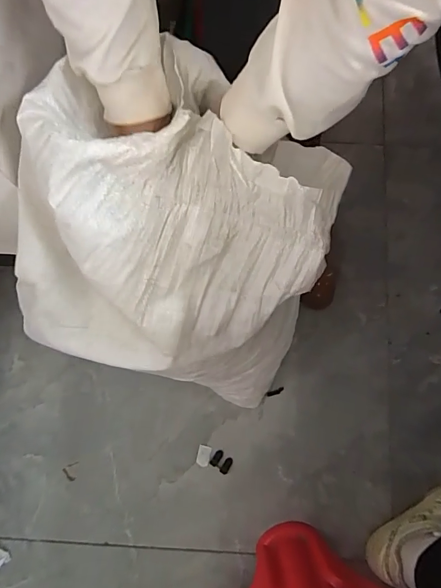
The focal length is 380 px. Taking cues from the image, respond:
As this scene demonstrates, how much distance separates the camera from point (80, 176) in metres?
0.331

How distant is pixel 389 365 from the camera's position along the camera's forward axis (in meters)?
0.708

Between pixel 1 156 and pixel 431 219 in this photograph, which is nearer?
pixel 1 156

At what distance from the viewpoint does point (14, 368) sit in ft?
2.393

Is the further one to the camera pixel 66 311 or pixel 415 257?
pixel 415 257

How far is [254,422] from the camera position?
2.301 ft

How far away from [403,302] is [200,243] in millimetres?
523

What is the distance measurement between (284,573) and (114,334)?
0.451m

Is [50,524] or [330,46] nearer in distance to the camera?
[330,46]

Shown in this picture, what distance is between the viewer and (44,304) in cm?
44.4

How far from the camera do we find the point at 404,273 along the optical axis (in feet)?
2.437

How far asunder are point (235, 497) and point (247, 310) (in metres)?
0.429

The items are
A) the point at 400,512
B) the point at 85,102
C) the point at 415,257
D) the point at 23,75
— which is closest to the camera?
the point at 85,102

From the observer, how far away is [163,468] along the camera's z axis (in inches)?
27.41

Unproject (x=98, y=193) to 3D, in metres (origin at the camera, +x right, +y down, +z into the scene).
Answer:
(-0.109, -0.091, 0.343)

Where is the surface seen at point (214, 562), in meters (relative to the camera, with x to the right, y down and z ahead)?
(-0.011, 0.475, 0.669)

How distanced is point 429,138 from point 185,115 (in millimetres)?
628

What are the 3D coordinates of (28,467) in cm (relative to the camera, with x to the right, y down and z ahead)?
(-34.6, 31.4, 69.2)

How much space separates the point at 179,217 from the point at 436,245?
1.940 feet

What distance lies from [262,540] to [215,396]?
26.1cm

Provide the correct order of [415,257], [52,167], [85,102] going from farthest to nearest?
[415,257], [85,102], [52,167]

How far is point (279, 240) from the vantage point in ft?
1.185

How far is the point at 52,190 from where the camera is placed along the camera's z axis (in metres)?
0.336
